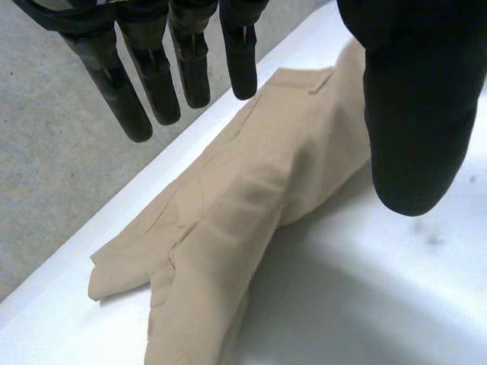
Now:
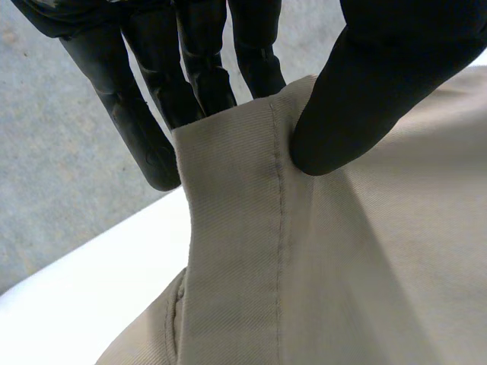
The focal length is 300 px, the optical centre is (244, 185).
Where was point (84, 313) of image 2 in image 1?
[70, 313]
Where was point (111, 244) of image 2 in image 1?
[79, 248]
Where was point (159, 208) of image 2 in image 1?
[116, 204]
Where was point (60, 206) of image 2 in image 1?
[18, 225]
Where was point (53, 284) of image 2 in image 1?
[34, 297]
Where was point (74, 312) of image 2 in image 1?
[60, 314]
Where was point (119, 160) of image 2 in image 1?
[65, 168]
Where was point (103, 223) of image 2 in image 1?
[67, 230]
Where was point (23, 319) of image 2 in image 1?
[14, 334]
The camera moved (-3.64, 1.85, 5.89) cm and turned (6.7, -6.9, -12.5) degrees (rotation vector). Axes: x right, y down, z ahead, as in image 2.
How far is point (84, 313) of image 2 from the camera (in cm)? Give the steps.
In image 1: (70, 313)
Lens distortion: small
With the camera's turn undone = (70, 313) rotated by (-6.7, 6.9, 12.5) degrees = (82, 309)
Shift in y = 309 - 313 = -4 px, too small to triangulate
Estimated depth ~ 37.0 cm
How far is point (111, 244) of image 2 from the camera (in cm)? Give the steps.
In image 1: (79, 248)
Lens distortion: small
With the camera's turn undone = (79, 248) rotated by (-6.7, 6.9, 12.5) degrees = (107, 248)
Shift in x = 107 - 111 = -4 px, too small to triangulate
Estimated depth ~ 56.4 cm
